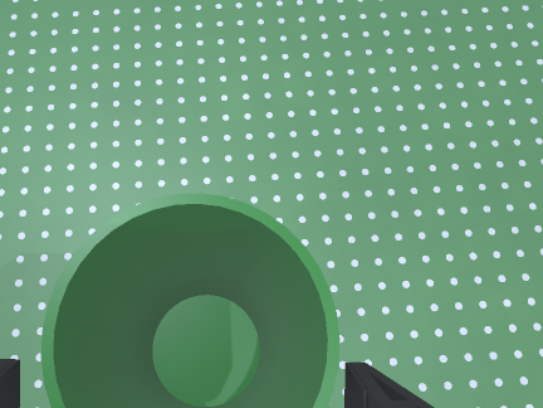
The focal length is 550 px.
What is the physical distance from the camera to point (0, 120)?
261mm

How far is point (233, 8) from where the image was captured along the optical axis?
289 millimetres

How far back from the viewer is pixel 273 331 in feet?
0.671

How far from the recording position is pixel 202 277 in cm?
21.4

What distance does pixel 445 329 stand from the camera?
24.9cm

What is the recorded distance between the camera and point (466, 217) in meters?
0.265

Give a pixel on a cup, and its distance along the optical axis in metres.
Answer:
[190, 346], 0.234 metres

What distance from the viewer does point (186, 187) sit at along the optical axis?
258 mm

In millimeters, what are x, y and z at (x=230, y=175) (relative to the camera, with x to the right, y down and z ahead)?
(-20, -14, 262)

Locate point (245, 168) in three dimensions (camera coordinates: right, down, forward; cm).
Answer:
(-1.3, -1.7, 26.3)

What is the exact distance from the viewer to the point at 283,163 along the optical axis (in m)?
0.265
